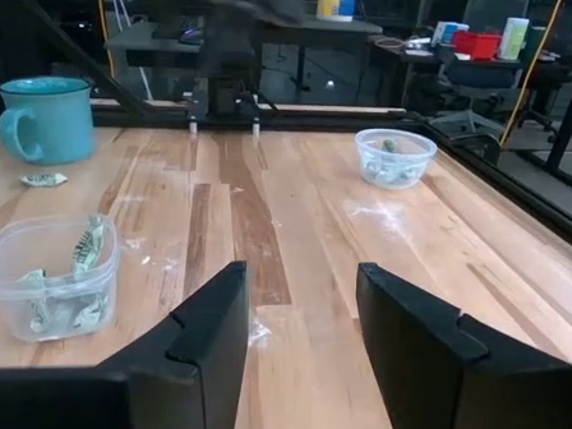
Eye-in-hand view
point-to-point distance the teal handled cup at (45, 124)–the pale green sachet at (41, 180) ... 7.3cm.
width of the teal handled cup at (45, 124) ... 11.0cm.
